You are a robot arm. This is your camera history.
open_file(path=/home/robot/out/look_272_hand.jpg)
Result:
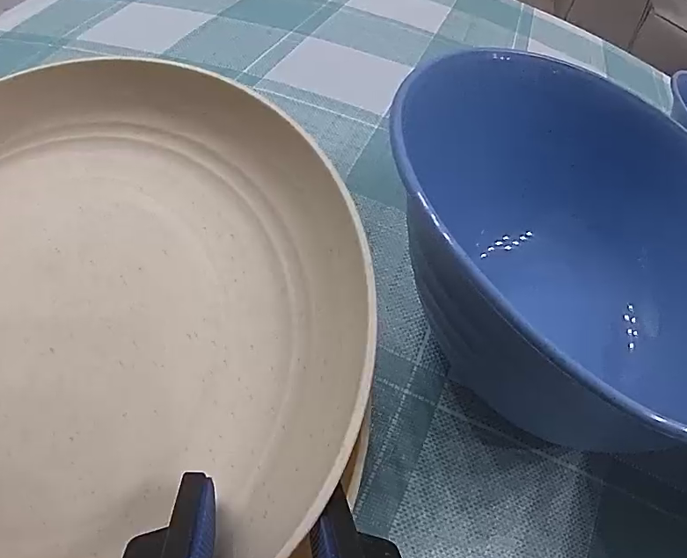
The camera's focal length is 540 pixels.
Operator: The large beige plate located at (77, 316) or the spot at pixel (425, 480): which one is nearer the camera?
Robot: The large beige plate located at (77, 316)
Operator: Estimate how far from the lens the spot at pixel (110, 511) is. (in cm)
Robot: 11.9 centimetres
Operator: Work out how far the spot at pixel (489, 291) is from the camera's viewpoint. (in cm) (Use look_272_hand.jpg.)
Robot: 11.5 centimetres
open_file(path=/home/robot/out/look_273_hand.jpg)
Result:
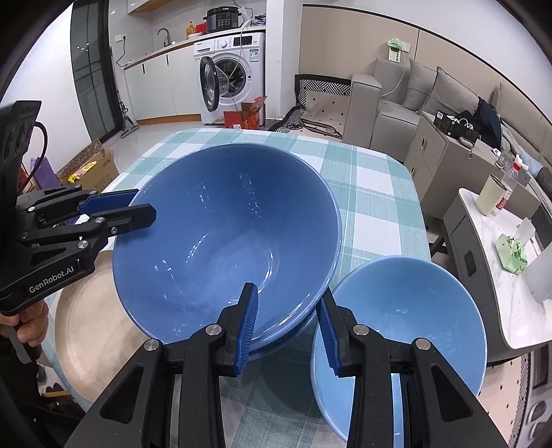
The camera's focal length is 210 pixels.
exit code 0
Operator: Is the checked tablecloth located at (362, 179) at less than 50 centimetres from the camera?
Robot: Yes
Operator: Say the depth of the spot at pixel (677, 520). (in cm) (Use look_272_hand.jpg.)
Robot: 17.9 centimetres
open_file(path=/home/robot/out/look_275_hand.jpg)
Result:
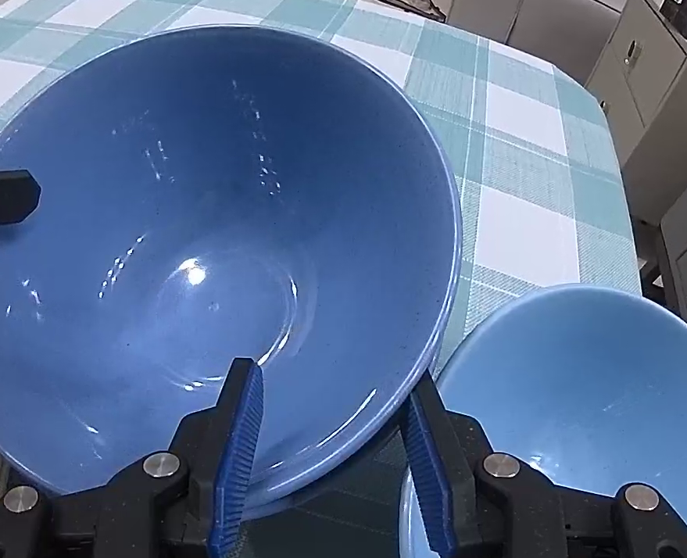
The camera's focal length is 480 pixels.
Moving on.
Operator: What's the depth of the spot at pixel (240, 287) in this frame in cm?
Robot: 20.0 centimetres
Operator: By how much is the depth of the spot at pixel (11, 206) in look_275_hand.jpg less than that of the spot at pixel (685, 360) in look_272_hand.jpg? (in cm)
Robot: 4.9 centimetres
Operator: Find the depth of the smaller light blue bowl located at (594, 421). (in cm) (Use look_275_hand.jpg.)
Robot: 19.2 centimetres
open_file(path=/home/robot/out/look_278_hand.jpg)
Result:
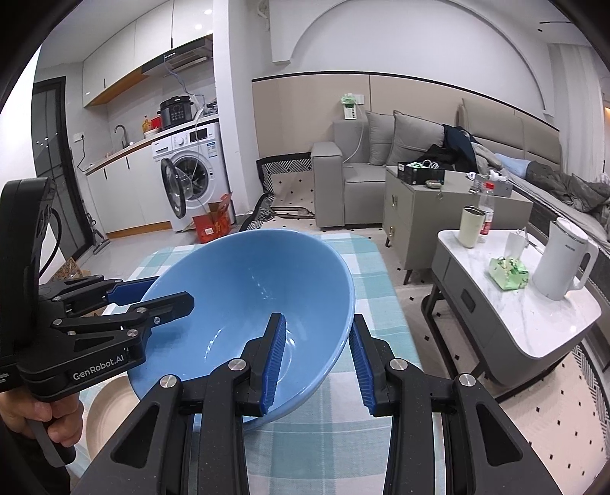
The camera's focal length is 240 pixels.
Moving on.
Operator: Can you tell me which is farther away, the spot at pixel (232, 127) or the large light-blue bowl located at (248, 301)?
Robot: The spot at pixel (232, 127)
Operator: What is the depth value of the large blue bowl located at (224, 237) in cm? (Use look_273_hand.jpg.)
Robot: 20.1 centimetres
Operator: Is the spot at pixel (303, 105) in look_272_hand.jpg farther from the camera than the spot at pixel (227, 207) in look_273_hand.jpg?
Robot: Yes
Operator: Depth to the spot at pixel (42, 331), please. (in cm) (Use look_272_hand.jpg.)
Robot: 14.3 centimetres
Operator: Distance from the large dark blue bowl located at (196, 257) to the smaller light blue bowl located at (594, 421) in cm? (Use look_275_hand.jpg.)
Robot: 19.5 centimetres
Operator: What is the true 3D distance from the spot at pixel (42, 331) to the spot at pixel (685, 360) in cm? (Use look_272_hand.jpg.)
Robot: 22.9 centimetres
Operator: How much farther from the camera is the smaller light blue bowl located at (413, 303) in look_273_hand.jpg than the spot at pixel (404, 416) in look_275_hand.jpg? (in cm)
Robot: 6.9 centimetres
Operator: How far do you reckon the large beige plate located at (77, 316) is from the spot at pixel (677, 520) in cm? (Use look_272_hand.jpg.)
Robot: 24.2 centimetres
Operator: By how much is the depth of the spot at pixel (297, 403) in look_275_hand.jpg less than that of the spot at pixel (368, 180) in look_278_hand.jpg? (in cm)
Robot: 123.4 centimetres
